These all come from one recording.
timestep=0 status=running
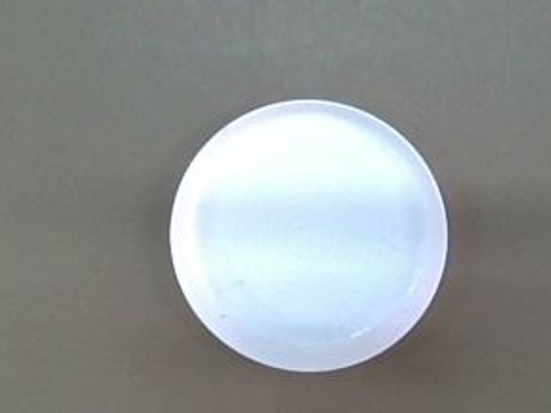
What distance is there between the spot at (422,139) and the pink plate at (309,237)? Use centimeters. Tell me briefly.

That's roughly 9.8 cm.

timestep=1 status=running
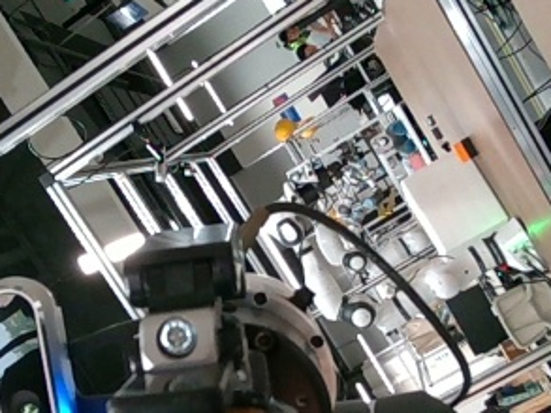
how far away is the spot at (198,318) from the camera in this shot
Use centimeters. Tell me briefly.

Maybe 15.1 cm.

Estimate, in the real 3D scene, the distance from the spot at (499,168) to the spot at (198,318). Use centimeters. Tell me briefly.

roughly 247.8 cm

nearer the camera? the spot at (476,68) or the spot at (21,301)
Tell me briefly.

Pretty sure it's the spot at (21,301).

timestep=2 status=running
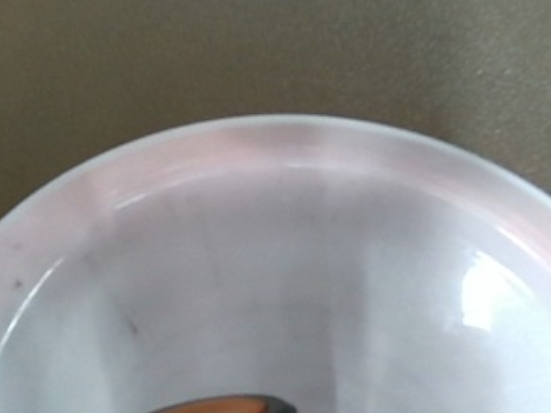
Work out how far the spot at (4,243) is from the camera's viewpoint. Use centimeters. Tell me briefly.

The camera is 15.5 cm from the spot at (4,243).

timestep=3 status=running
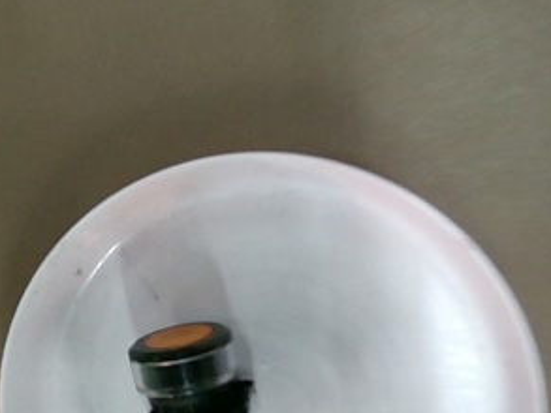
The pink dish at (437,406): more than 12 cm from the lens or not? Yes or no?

Yes.

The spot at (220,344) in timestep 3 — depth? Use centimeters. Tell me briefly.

About 23.0 cm from the camera.

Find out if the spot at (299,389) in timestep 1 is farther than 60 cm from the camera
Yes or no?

No.

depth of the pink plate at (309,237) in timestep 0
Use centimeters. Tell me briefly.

Estimated at 49.6 cm.

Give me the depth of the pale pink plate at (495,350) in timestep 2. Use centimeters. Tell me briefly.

Close to 15.3 cm.

